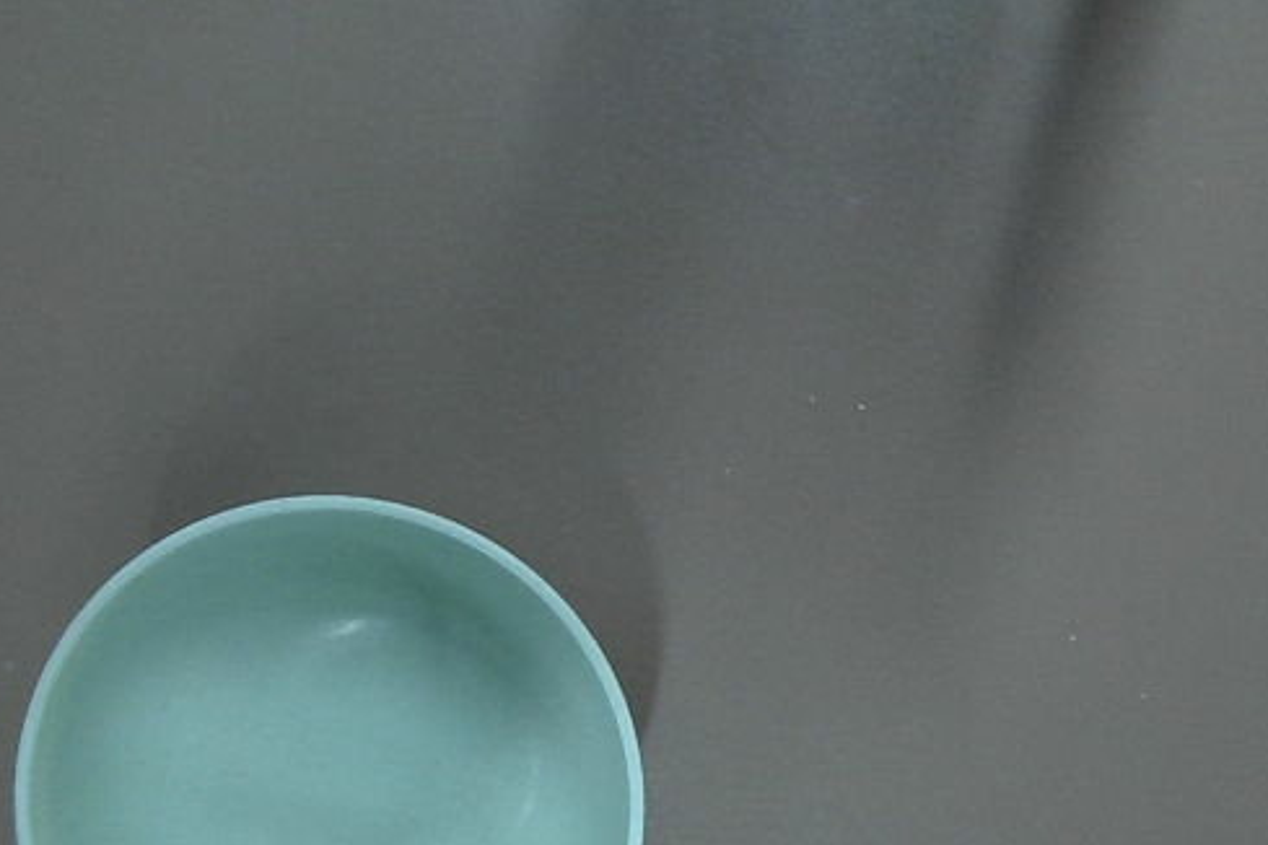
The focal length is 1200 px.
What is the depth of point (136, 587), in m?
0.26
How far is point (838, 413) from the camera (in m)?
0.31
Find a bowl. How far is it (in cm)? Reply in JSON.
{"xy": [328, 804], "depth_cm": 30.5}
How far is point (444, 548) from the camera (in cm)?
26.3
